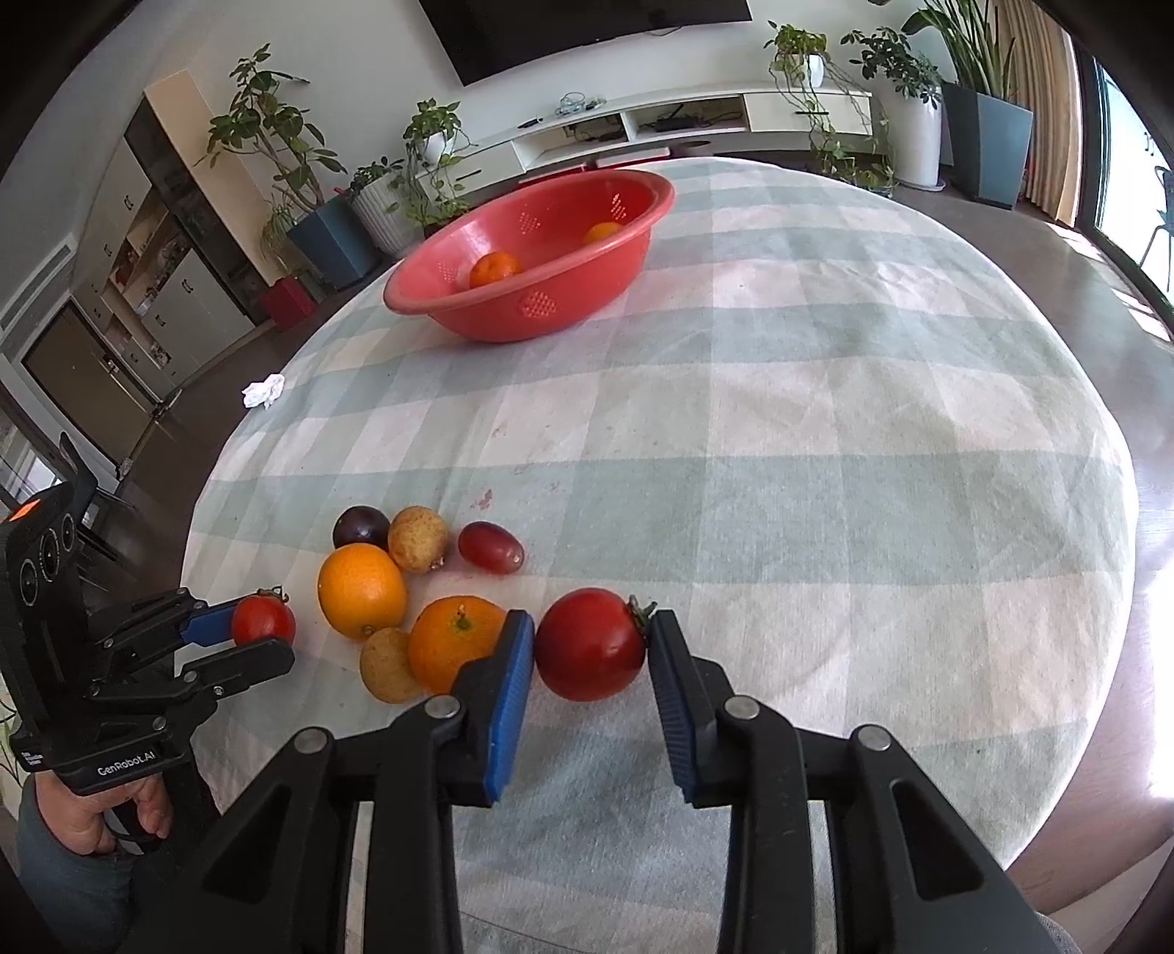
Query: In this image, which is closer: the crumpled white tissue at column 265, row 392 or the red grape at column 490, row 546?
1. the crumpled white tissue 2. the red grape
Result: 2. the red grape
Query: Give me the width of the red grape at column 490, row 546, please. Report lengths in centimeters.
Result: 1.8 centimeters
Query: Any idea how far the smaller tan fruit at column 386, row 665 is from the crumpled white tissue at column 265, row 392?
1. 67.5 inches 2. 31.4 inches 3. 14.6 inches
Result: 3. 14.6 inches
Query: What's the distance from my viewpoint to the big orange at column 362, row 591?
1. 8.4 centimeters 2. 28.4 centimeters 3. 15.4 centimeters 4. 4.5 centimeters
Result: 3. 15.4 centimeters
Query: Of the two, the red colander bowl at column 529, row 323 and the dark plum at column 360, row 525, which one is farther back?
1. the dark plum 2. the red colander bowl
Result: 2. the red colander bowl
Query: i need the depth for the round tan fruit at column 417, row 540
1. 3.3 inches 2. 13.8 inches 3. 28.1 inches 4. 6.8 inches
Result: 4. 6.8 inches
